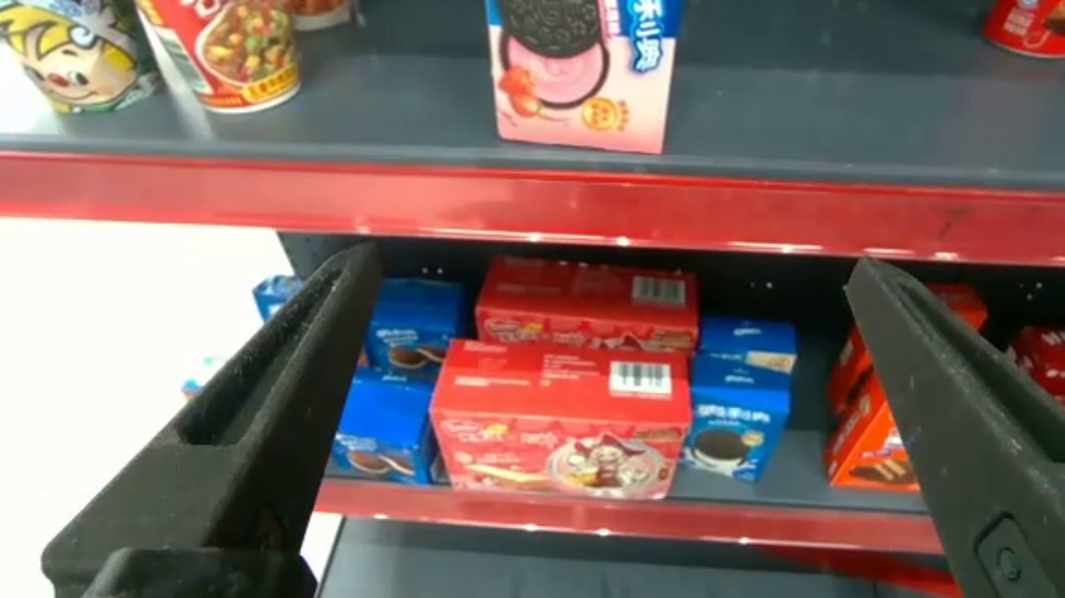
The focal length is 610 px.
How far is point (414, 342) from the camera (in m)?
0.68
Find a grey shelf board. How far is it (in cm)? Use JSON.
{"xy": [844, 83], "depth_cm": 41.0}
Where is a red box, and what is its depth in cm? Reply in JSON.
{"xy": [560, 419], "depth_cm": 55.7}
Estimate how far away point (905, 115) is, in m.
0.38
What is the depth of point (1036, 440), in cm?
8.0
